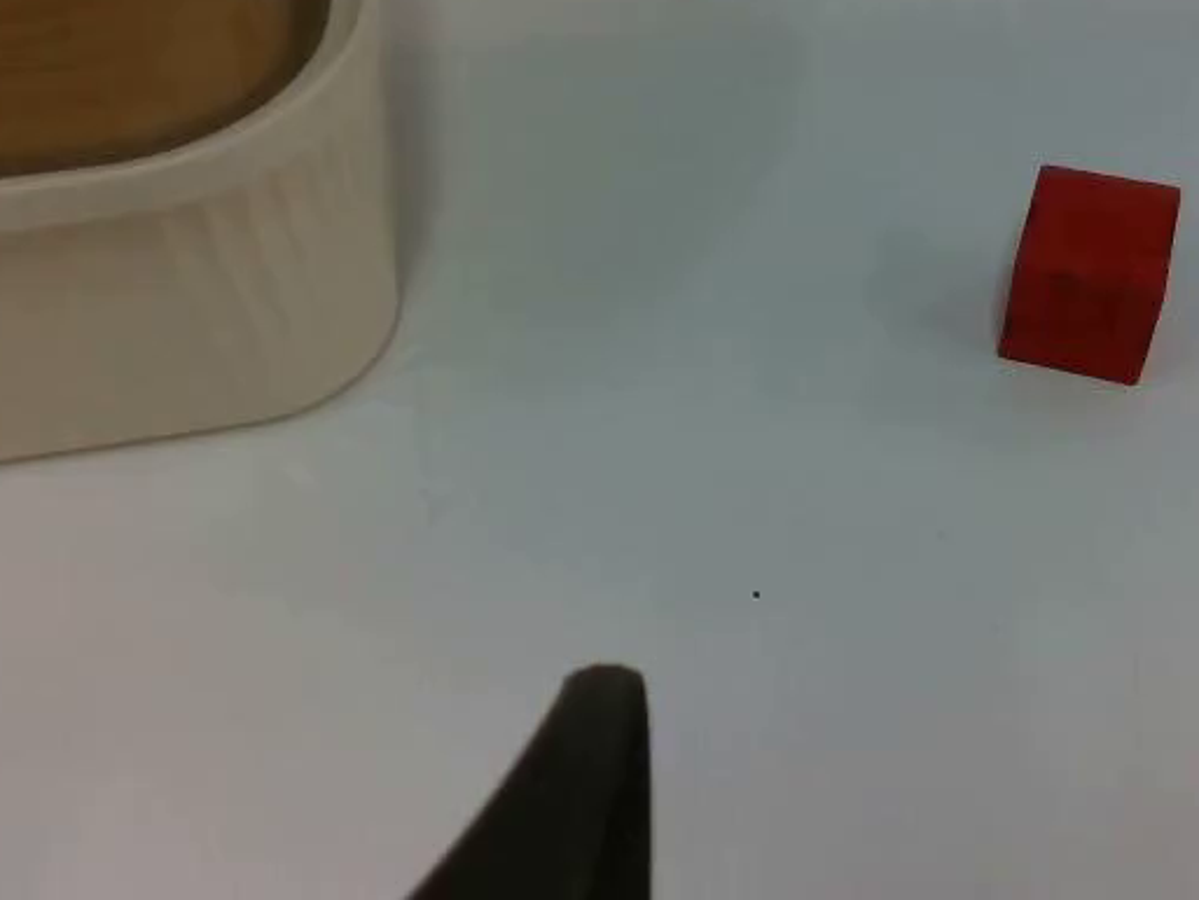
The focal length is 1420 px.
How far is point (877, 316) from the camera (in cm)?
51.6
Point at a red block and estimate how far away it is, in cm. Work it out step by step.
Location: (1090, 274)
Endpoints: (1070, 372), (1109, 177)
Size in pixels = sqrt((1109 - 1070)^2 + (372 - 177)^2) = 199 px
Real size ≈ 6.8 cm
Depth = focal length * real size / size in pixels = 1420 * 6.8 / 199 = 48.5 cm
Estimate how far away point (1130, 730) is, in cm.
40.7
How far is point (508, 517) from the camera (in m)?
0.46
